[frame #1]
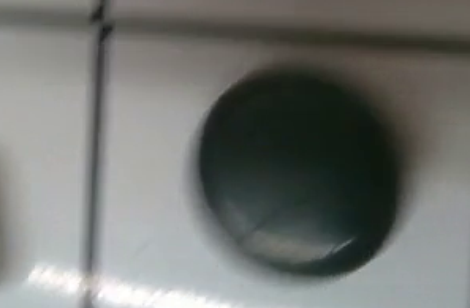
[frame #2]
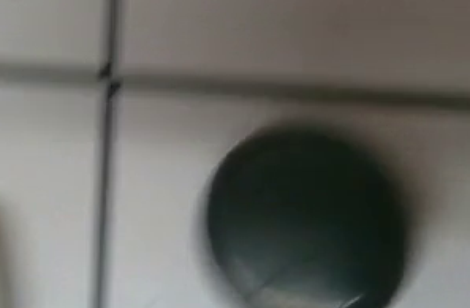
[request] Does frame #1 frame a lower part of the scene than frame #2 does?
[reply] yes
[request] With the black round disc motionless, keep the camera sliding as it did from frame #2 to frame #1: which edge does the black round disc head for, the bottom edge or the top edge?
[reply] the top edge
